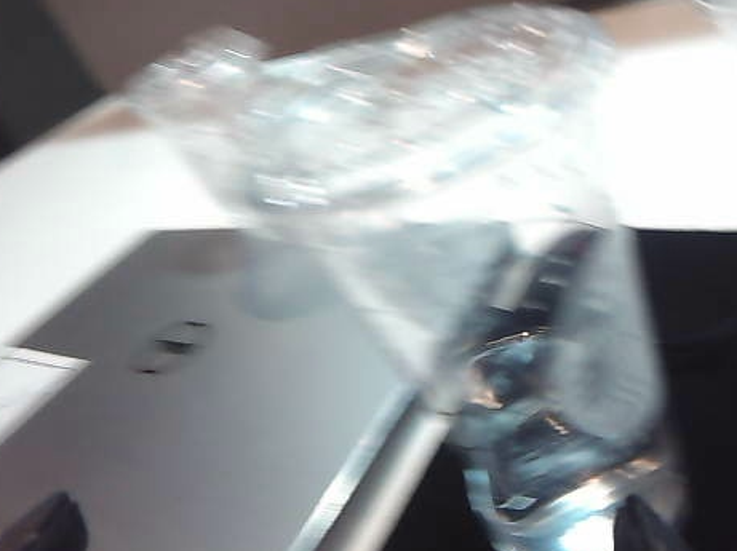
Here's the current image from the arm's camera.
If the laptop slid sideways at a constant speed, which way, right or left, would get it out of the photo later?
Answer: Right.
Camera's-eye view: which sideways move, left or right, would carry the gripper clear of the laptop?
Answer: Right.
